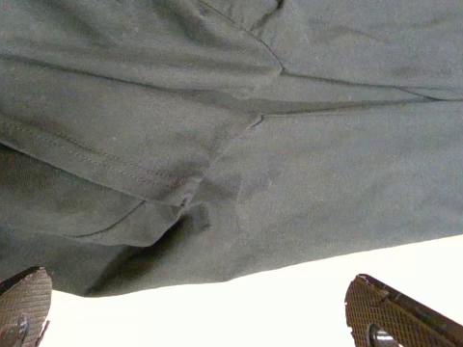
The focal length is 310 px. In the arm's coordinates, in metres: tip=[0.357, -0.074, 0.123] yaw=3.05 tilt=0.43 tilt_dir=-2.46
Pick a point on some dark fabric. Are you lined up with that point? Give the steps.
Dark fabric: pixel (209, 140)
Going straight down, the gripper lands at: (141, 194)
Gap right in the picture ≈ 0.050 m
Gap up in the picture ≈ 0.038 m
Picture right, in the arm's axes = (cos(yaw), sin(yaw)) = (cos(3.05), sin(3.05)) = (-0.996, 0.091)
Picture up, in the arm's axes = (-sin(yaw), cos(yaw)) = (-0.091, -0.996)
Move = gap right · picture right + gap up · picture up = 0.050 · (-0.996, 0.091) + 0.038 · (-0.091, -0.996) = (-0.053, -0.033) m
Target = tip + move = (0.357, -0.074) + (-0.053, -0.033) = (0.304, -0.107) m
Distance to move = √((-0.053)² + (-0.033)²) = 0.062 m
Lined up (within 0.02 m)? 0.062 ≥ 0.02, so no
